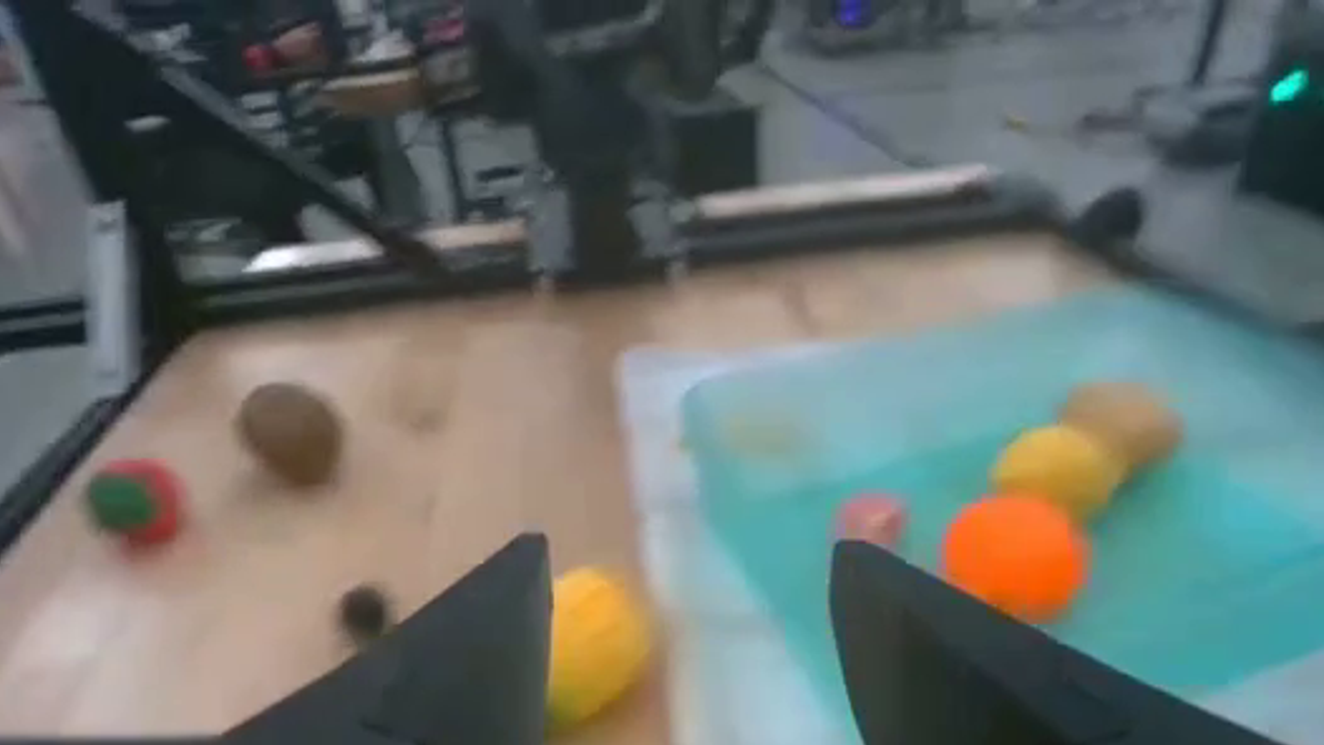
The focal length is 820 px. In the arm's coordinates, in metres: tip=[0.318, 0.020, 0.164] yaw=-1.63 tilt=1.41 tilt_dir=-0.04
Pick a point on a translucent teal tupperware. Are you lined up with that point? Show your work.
Translucent teal tupperware: pixel (1259, 539)
Spot straight below the gripper: below the picture
Offset right in the picture ≈ 0.254 m
Offset up in the picture ≈ 0.201 m
Picture right, in the arm's axes = (cos(yaw), sin(yaw)) = (cos(-1.63), sin(-1.63)) = (-0.059, -0.998)
Picture up, in the arm's axes = (-sin(yaw), cos(yaw)) = (0.998, -0.059)
Move = offset right × picture right + offset up × picture up = 0.254 × (-0.059, -0.998) + 0.201 × (0.998, -0.059) = (0.186, -0.265) m
New position = tip + move = (0.318, 0.020) + (0.186, -0.265) = (0.504, -0.245) m
Length of the move = √(0.186² + (-0.265)²) = 0.324 m
Lined up (within 0.02 m)? 0.324 ≥ 0.02, so no
